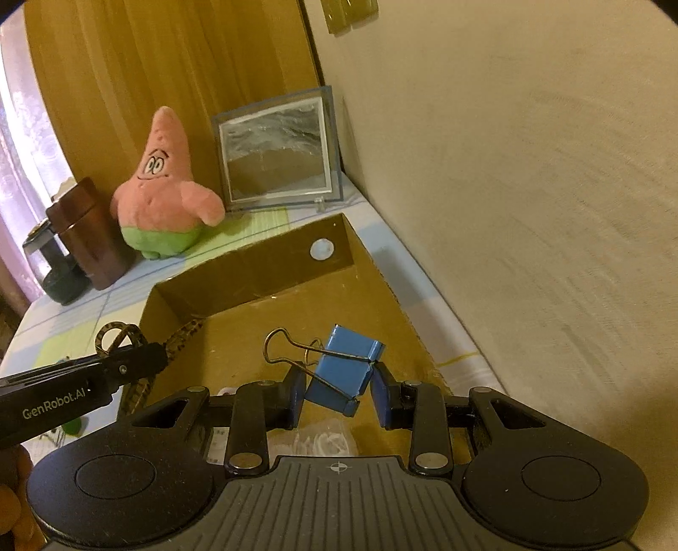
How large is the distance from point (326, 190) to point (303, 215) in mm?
51

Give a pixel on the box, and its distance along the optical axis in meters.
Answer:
(254, 271), 0.317 meters

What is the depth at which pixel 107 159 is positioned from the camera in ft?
1.416

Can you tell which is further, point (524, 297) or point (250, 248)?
point (250, 248)

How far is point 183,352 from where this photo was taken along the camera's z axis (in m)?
0.298

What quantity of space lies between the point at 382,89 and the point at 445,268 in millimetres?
178

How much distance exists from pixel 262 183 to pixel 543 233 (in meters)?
0.439

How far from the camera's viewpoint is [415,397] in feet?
0.308

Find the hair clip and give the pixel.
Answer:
(123,339)

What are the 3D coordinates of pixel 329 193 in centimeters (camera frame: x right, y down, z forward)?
(-1.1, -14.3, 44.5)

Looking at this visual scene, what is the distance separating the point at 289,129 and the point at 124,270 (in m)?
0.382

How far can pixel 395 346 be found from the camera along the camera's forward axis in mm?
245

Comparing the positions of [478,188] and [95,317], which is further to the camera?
[95,317]

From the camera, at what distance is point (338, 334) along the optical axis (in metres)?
0.138

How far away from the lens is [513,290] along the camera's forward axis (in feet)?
0.555

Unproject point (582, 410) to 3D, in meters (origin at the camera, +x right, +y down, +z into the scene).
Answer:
(0.127, 0.061, 0.120)

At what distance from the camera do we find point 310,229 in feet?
1.010

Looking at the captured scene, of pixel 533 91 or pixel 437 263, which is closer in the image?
pixel 533 91

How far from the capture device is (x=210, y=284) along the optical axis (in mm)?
312

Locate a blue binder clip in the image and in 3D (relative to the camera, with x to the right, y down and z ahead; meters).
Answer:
[345, 368], at (0.004, 0.032, 0.132)
